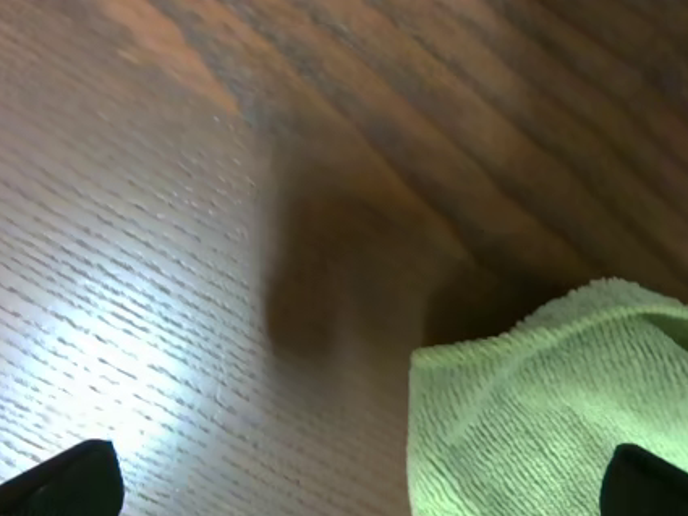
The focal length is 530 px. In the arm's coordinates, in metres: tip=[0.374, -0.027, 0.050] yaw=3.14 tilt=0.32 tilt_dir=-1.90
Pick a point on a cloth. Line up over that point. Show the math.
Cloth: pixel (620, 369)
Going straight down, the gripper lands at: (332, 366)
Offset right in the picture ≈ 0.075 m
Offset up in the picture ≈ 0.005 m
Picture right, in the arm's axes = (cos(yaw), sin(yaw)) = (cos(3.14), sin(3.14)) = (-1.000, 0.002)
Picture up, in the arm's axes = (-sin(yaw), cos(yaw)) = (-0.002, -1.000)
Move = offset right * picture right + offset up * picture up = 0.075 * (-1.000, 0.002) + 0.005 * (-0.002, -1.000) = (-0.075, -0.005) m
Goal = tip + move = (0.374, -0.027) + (-0.075, -0.005) = (0.299, -0.032) m
Length of the move = sqrt((-0.075)^2 + (-0.005)^2) = 0.075 m
Lined up before moving (within 0.02 m)? 0.075 >= 0.02, so no
